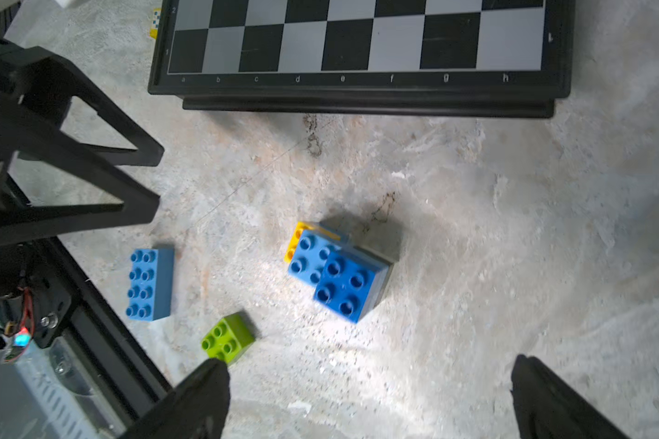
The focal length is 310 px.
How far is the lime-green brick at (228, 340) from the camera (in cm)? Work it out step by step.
Physical size ≈ 3.4 cm
Opposite edges: (214, 326), (241, 353)
Size in the image = sqrt((241 - 214)^2 + (353 - 326)^2) = 38 px
Distance = focal length * physical size / size in the image = 310 * 3.4 / 38 = 27.7 cm
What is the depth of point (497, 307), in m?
0.237
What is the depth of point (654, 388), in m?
0.209
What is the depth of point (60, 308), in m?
0.345
